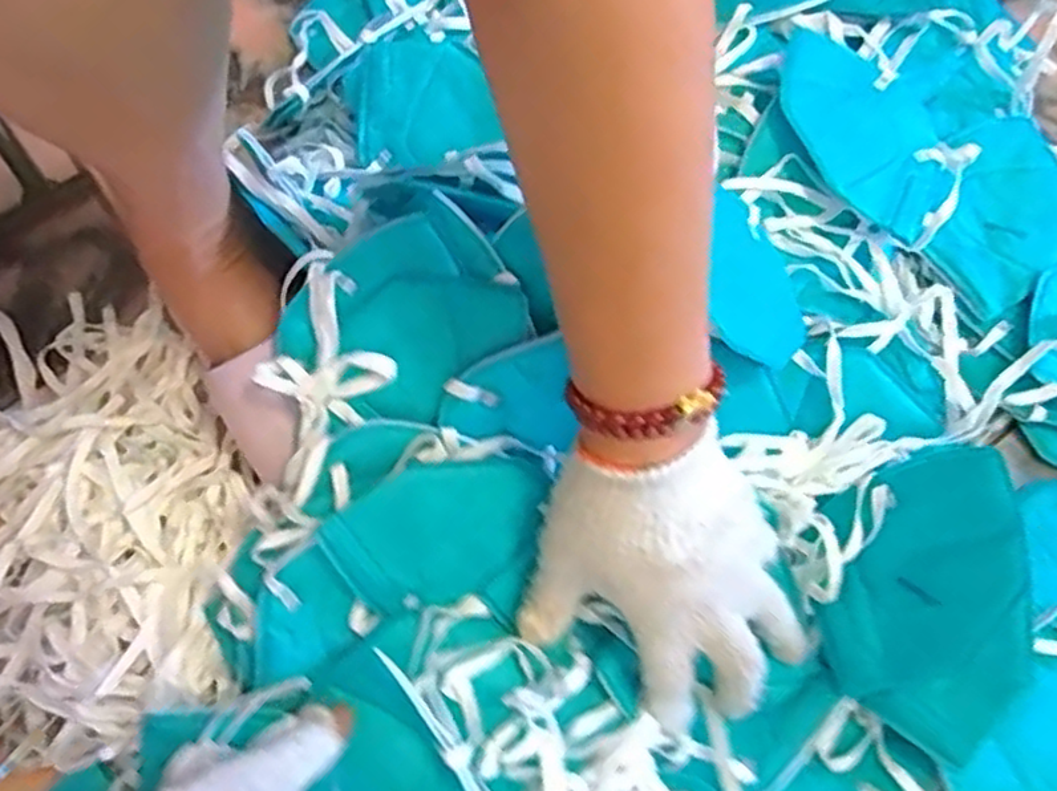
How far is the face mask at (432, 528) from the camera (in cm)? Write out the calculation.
Edge pixels: (317, 537), (537, 537)
True size ≈ 11.2 cm
Apparent size = 537 - 317 = 220 px
Focal length ≈ 830 px
Distance = focal length * true size / apparent size = 830 * 11.2 / 220 = 42.3 cm
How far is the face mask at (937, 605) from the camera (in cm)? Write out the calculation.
Edge pixels: (957, 446), (955, 766)
True size ≈ 16.5 cm
Apparent size = sqrt((957 - 955)^2 + (766 - 446)^2) = 320 px
Distance = focal length * true size / apparent size = 830 * 16.5 / 320 = 42.8 cm
